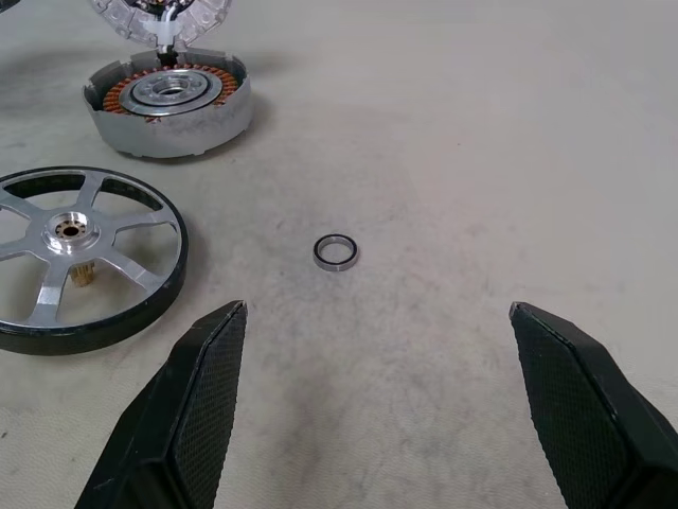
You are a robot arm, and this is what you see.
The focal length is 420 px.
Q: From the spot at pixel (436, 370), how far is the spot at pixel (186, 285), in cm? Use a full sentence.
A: Going straight from the spot at pixel (436, 370) to the spot at pixel (186, 285) covers 10.6 centimeters.
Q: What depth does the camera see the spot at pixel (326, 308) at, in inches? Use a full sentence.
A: Looking through the camera, the spot at pixel (326, 308) is about 6.8 inches away.
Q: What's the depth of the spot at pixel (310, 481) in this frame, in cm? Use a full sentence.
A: The spot at pixel (310, 481) lies at roughly 12.9 centimeters from the camera.
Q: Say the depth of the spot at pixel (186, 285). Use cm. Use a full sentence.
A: The camera is separated from the spot at pixel (186, 285) by 17.6 centimeters.
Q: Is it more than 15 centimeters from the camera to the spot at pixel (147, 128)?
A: yes
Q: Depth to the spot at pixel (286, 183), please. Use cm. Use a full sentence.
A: The distance from the camera to the spot at pixel (286, 183) is 22.4 centimeters.
